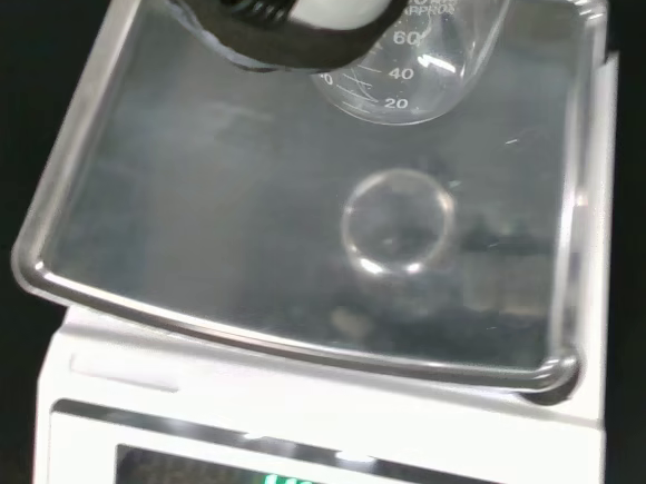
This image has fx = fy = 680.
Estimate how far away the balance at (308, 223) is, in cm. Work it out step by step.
True size ≈ 19.9 cm
Endpoints: (28, 215), (608, 233)
Apparent size = √((608 − 28)² + (233 − 215)²) = 580 px
Distance from the camera = focal length × true size ÷ apparent size = 680 × 19.9 ÷ 580 = 23.3 cm
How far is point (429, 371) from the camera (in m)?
0.211
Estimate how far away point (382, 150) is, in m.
0.247
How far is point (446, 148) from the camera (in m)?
0.245
